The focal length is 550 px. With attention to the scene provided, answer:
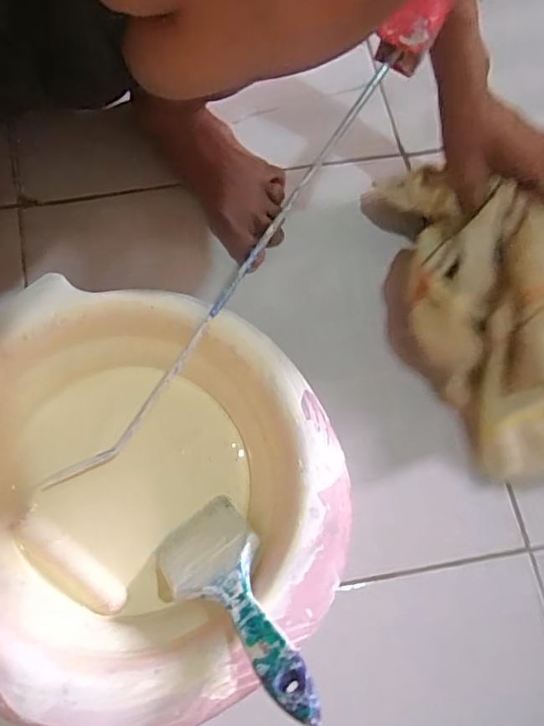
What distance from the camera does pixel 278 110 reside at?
59.1 cm

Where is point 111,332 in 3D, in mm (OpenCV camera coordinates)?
(-124, -24, 412)

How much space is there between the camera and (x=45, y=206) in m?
0.530

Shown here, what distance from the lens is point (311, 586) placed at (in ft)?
1.192

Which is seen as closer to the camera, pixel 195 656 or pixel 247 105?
pixel 195 656

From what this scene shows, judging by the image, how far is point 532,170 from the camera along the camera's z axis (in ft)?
1.556

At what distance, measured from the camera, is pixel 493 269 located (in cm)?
47.9

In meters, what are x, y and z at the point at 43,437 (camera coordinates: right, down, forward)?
(-0.192, 0.062, 0.440)

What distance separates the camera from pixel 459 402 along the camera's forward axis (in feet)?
1.650

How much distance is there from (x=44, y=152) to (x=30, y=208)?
0.059 m

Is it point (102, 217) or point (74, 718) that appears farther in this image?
point (102, 217)

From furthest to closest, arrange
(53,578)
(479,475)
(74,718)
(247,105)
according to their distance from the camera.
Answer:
(247,105), (479,475), (53,578), (74,718)

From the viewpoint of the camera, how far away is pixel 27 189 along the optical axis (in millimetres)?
526

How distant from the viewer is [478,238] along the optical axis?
0.487 meters

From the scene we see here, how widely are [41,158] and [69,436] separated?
285 millimetres

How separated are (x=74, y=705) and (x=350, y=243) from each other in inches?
18.15

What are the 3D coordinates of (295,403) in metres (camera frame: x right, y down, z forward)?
(0.015, 0.029, 0.397)

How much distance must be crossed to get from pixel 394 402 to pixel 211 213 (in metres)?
0.252

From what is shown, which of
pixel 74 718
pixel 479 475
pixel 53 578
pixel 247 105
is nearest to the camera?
pixel 74 718

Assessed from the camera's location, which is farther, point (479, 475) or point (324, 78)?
point (324, 78)

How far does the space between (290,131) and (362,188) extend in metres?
0.104

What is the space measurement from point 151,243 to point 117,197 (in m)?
0.060

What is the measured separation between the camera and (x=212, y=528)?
41.5 cm
